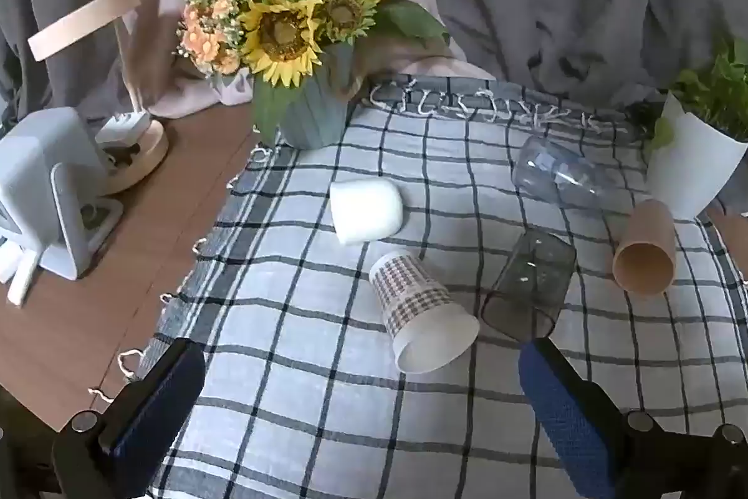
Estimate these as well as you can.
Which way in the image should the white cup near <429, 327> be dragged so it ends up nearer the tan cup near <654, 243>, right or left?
Right.
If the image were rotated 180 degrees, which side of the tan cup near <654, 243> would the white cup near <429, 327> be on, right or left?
Right.
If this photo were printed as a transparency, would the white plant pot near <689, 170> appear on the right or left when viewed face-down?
Left.
